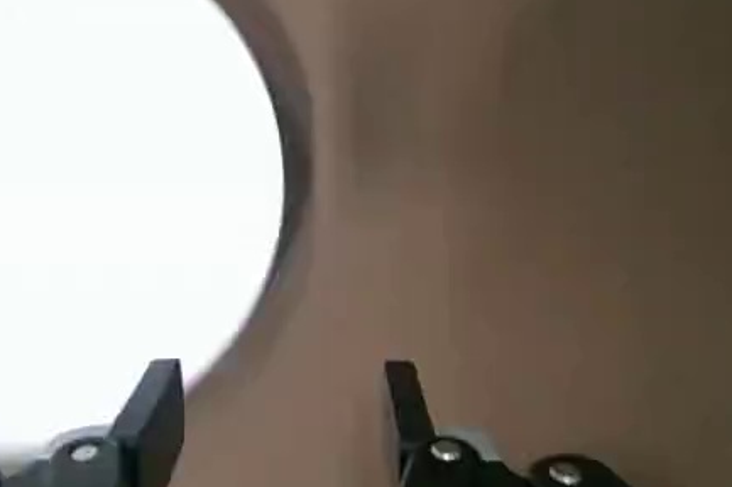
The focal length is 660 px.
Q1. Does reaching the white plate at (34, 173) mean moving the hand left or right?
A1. Left.

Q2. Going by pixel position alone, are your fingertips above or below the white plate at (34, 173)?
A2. Below.

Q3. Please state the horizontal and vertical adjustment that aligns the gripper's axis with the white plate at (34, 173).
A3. 94 mm to the left, then 40 mm up.

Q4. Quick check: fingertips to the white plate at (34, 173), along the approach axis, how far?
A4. Roughly 82 mm.

